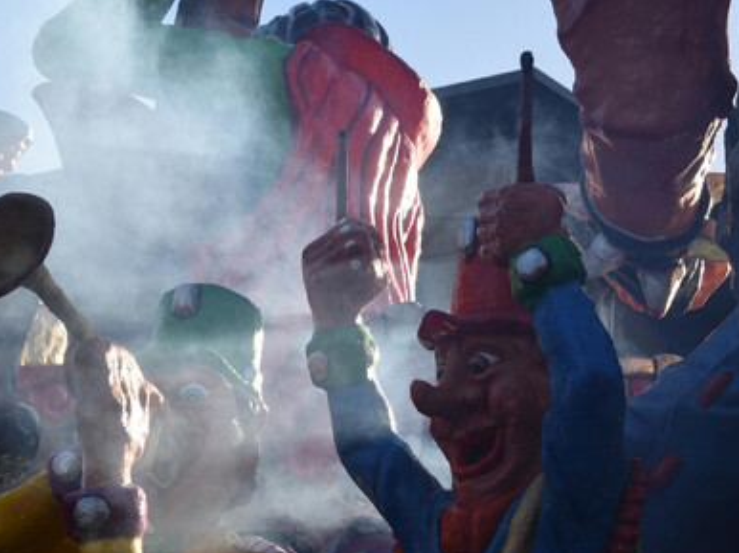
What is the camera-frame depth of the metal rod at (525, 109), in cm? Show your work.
Opposite edges: (525, 51), (525, 183)
Physical size across the line of sight ~ 31.0 cm
Size in the image = 183 - 51 = 132 px
Focal length ~ 1120 px
Depth = focal length * physical size / size in the image = 1120 * 31.0 / 132 = 263.0 cm
